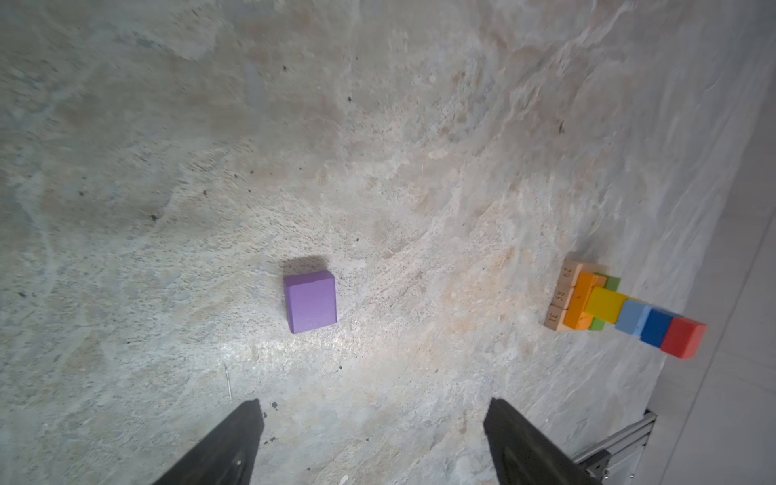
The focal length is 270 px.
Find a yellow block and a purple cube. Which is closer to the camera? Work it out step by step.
Yellow block: pixel (604, 304), depth ≈ 27.4 cm
Purple cube: pixel (311, 294), depth ≈ 16.3 cm
Depths: 16.3 < 27.4
Closer to the camera: purple cube
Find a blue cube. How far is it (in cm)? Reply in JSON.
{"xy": [631, 320], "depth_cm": 25.4}
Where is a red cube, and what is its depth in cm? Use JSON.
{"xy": [683, 340], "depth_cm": 23.4}
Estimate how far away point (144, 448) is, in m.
0.156
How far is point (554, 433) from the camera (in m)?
0.400
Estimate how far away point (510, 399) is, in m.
0.322
